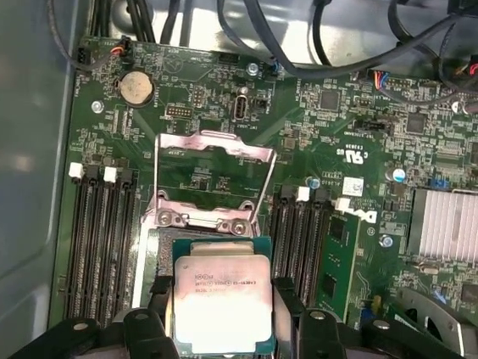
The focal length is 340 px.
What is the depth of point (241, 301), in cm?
14.7
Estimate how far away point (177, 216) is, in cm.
21.0
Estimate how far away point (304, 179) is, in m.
0.217
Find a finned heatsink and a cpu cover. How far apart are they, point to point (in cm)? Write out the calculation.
Finned heatsink: at (444, 223), depth ≈ 20.8 cm
Cpu cover: at (215, 143), depth ≈ 16.7 cm
Difference across the image ≈ 15.3 cm
Depth difference = 20.8 - 16.7 = 4.1 cm
Distance = sqrt(difference across the image^2 + depth difference^2) = sqrt(15.3^2 + 4.1^2) = 15.8 cm
